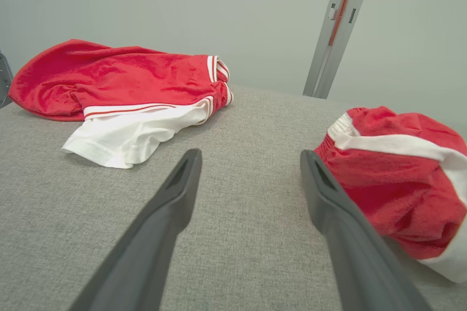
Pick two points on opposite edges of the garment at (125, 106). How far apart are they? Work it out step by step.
True span ≈ 24.6 cm
Opposite edges: (9, 92), (209, 117)
Span in pixels = sqrt((209 - 9)^2 + (117 - 92)^2) = 202 px
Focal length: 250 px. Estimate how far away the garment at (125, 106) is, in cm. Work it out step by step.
Distance from the camera = focal length * true span / span in pixels = 250 * 24.6 / 202 = 30.4 cm
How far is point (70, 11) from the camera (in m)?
0.673
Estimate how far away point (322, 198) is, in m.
0.079
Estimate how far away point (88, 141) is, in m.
0.231
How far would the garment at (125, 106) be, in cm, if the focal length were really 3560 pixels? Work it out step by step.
Distance from the camera = focal length * true span / span in pixels = 3560 * 24.6 / 202 = 433.5 cm
